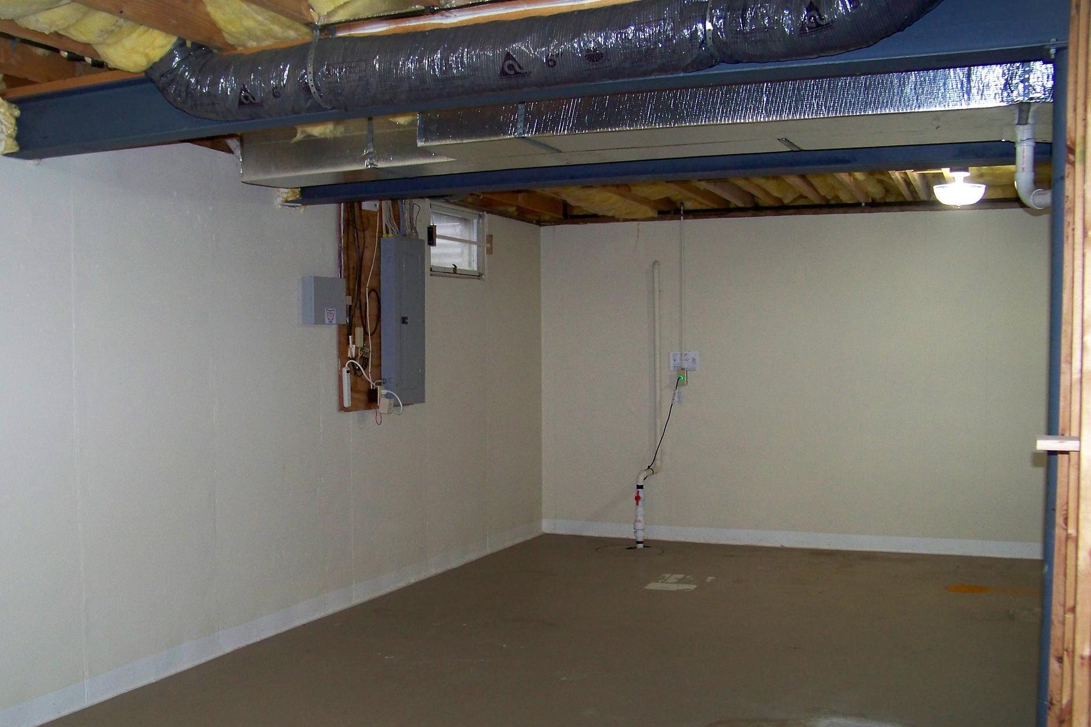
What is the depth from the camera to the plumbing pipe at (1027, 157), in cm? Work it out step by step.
Edges: (1019, 106), (1042, 210)
Physical size across the line of sight: about 35.2 cm
Size in pixels = sqrt((1042 - 1019)^2 + (210 - 106)^2) = 107 px
Focal length: about 1150 px
Depth = focal length * physical size / size in pixels = 1150 * 35.2 / 107 = 378.3 cm
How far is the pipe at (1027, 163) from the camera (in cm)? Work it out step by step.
Edges: (1019, 104), (1042, 210)
Physical size across the line of sight: about 35.8 cm
Size in pixels = sqrt((1042 - 1019)^2 + (210 - 104)^2) = 108 px
Depth = focal length * physical size / size in pixels = 1150 * 35.8 / 108 = 381.2 cm
